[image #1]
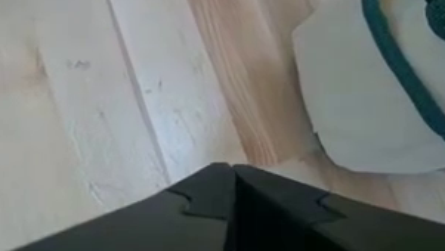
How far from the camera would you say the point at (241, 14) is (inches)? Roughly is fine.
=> 11
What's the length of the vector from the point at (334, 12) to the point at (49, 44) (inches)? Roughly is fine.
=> 6
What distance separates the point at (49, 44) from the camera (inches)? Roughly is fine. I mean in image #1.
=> 9
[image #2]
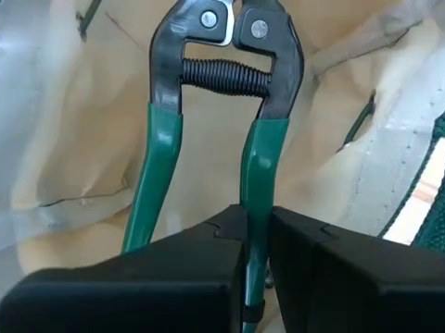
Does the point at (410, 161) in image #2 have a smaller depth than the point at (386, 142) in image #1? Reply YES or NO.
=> YES
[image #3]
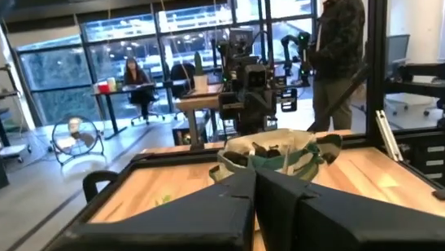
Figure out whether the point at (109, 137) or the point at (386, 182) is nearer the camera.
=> point at (386, 182)
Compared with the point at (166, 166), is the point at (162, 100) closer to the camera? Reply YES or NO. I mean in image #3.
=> NO
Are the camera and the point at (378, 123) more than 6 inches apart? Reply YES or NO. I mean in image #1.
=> YES
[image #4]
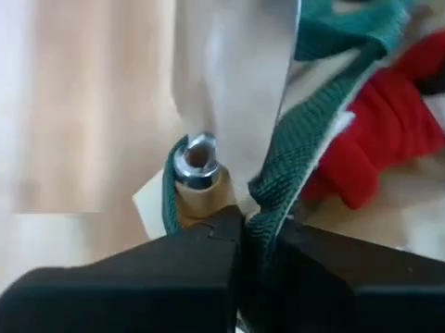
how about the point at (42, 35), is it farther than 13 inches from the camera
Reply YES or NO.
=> NO
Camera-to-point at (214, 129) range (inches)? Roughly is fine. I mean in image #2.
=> 9
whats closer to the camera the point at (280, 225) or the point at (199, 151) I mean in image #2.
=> point at (280, 225)
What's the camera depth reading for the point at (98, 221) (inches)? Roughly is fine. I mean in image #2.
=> 6
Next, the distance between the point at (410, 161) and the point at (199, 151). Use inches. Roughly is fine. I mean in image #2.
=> 6
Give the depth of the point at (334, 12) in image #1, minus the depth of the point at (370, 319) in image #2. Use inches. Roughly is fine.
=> 7
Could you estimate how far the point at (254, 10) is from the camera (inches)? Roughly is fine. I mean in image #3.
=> 171
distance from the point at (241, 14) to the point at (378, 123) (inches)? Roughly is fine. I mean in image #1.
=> 4
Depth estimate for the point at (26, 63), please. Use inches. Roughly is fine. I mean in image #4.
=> 7
